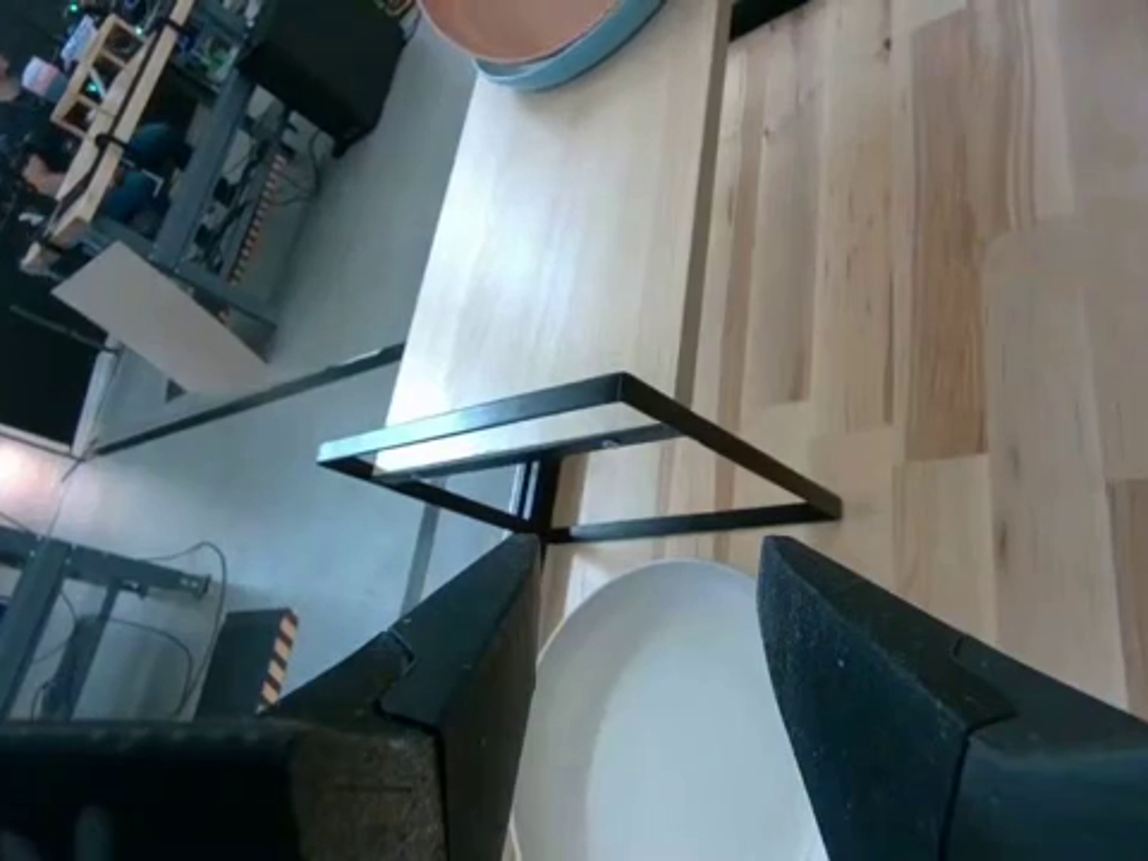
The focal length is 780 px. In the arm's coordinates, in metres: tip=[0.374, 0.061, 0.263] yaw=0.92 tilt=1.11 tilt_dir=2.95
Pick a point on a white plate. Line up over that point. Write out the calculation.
White plate: at (661, 778)
Where the gripper would land: (1111, 798)
Offset right in the picture ≈ -0.197 m
Offset up in the picture ≈ 0.028 m
Picture right, in the arm's axes = (cos(yaw), sin(yaw)) = (cos(0.92), sin(0.92)) = (0.606, 0.796)
Picture up, in the arm's axes = (-sin(yaw), cos(yaw)) = (-0.796, 0.606)
Move = offset right × picture right + offset up × picture up = -0.197 × (0.606, 0.796) + 0.028 × (-0.796, 0.606) = (-0.142, -0.140) m
Target = tip + move = (0.374, 0.061) + (-0.142, -0.140) = (0.232, -0.079) m
Length of the move = √((-0.142)² + (-0.140)²) = 0.199 m
Lined up already (within 0.02 m)? 0.199 ≥ 0.02, so no
